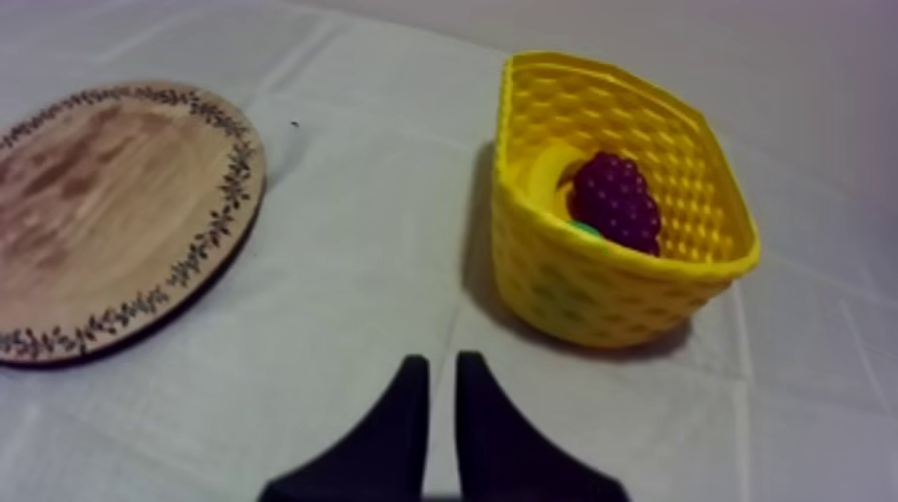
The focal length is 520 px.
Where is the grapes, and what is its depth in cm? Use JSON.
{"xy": [616, 198], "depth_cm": 38.7}
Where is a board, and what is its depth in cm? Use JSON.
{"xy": [106, 200], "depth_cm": 32.6}
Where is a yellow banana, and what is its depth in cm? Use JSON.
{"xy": [548, 174], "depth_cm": 42.3}
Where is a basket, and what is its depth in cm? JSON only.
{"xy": [589, 287], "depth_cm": 28.1}
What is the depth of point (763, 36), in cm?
52.9
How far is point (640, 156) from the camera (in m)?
0.440
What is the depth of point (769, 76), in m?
0.561
